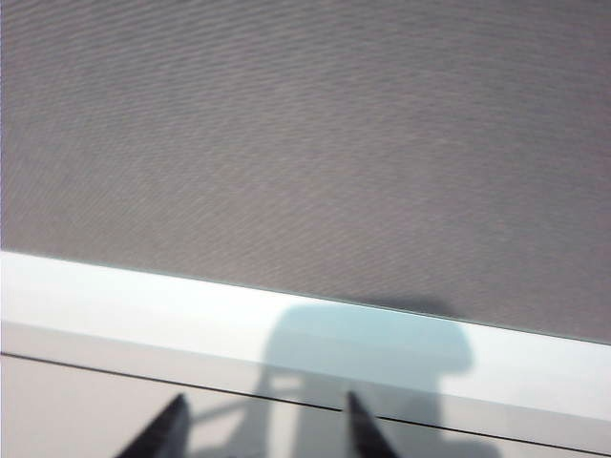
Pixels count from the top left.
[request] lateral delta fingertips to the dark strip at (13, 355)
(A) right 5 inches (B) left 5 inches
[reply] (B)
